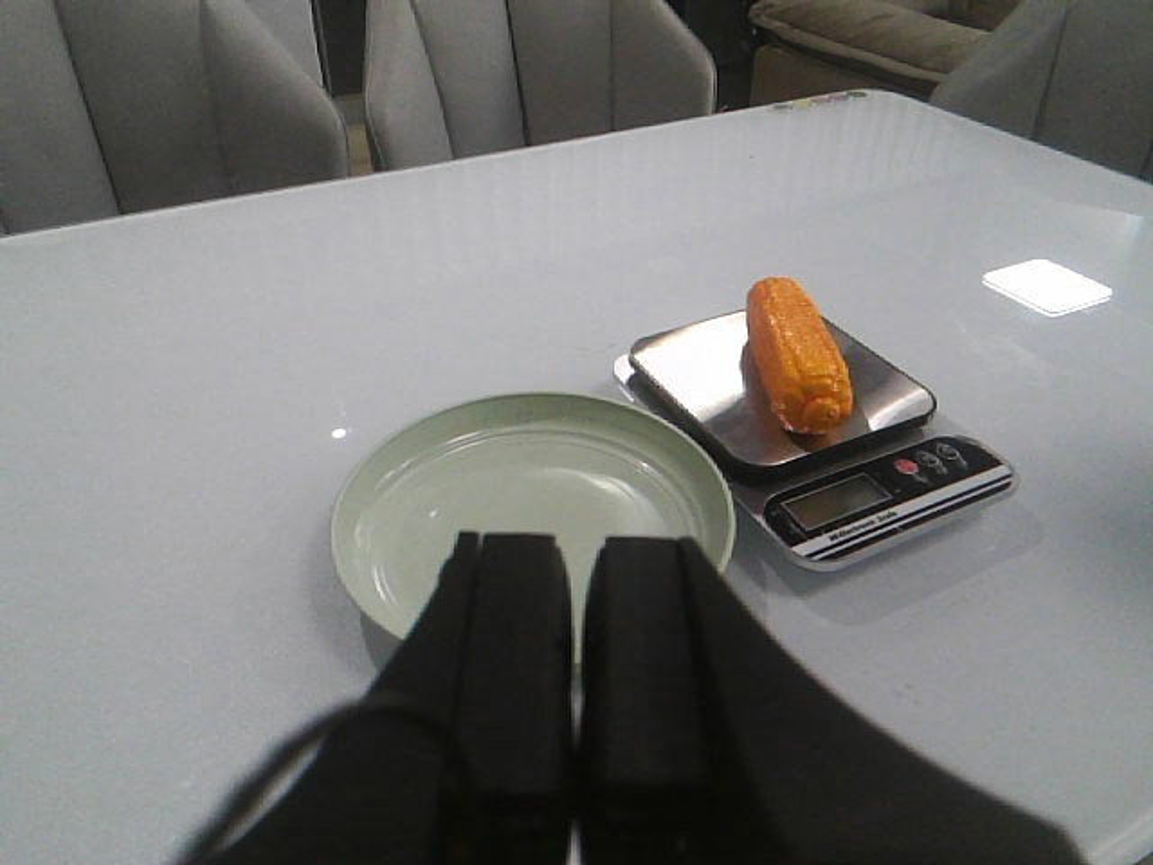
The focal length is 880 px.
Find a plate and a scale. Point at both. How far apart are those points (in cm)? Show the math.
Plate: at (582, 469), depth ≈ 49.2 cm
Scale: at (838, 496), depth ≈ 45.1 cm
Gap across the image ≈ 13.1 cm
Depth gap = 49.2 − 45.1 = 4.1 cm
Straight-line distance = √(gap across the image² + depth gap²) = √(13.1² + 4.1²) = 13.7 cm
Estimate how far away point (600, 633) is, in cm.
9.6
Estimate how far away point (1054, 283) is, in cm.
69.0
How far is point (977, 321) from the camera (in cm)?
64.4
